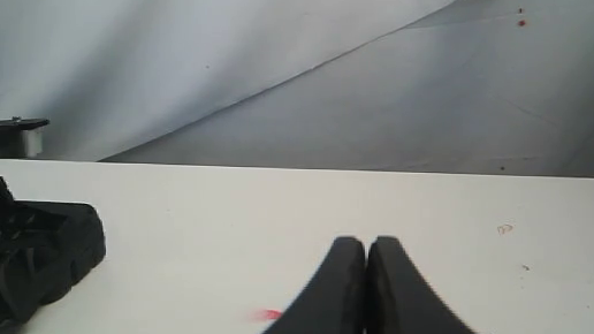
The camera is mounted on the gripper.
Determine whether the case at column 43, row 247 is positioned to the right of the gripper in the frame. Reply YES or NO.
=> NO
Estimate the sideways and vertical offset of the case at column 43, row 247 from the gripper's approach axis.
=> left: 250 mm / down: 160 mm
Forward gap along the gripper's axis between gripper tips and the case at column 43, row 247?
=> 302 mm
